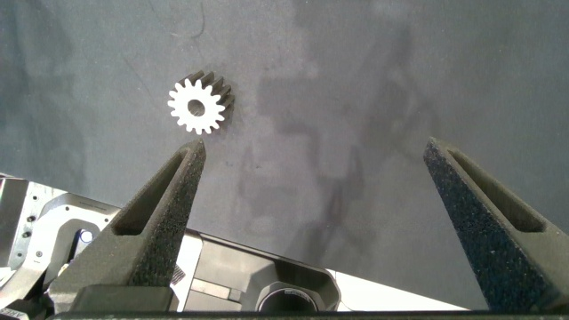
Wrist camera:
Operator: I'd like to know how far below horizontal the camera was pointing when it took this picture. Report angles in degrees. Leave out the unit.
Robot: 59
